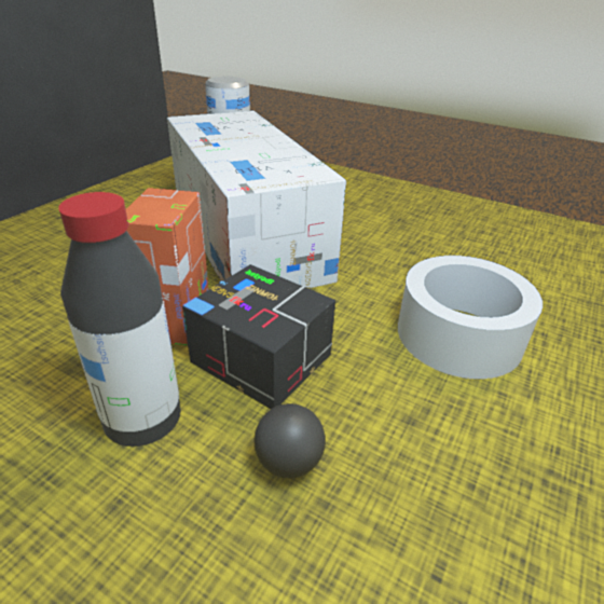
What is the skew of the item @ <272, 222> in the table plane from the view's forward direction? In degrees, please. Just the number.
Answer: 25
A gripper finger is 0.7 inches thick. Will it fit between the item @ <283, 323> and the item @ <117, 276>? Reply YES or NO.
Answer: YES
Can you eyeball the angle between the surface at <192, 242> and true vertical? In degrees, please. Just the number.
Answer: 0
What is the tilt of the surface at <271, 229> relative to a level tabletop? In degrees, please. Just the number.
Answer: 90
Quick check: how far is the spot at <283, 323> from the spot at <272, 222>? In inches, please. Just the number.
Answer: 4.4
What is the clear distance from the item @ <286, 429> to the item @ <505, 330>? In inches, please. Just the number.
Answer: 4.7
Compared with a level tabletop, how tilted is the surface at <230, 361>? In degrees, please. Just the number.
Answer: 90
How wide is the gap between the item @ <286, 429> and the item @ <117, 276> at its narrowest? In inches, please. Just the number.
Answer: 2.3
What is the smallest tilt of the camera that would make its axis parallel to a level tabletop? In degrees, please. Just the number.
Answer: 35
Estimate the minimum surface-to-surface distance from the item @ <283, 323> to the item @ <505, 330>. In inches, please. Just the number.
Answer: 2.5
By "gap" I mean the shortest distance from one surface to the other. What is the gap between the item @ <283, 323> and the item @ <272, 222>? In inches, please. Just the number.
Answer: 0.9
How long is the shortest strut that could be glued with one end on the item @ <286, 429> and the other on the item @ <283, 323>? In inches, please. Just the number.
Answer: 0.8
